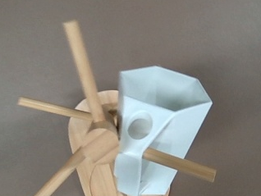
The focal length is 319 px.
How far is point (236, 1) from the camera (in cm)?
49.9
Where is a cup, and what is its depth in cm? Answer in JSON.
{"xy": [160, 121], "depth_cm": 24.4}
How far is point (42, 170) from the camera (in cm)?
49.2
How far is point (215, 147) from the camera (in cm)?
52.8
